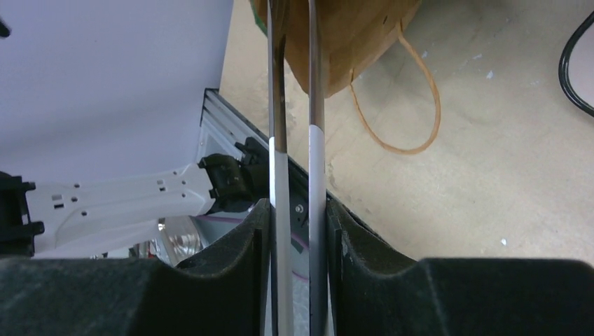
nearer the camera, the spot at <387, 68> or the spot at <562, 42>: spot at <562, 42>
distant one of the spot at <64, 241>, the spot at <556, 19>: spot at <64, 241>
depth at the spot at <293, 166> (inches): 20.2
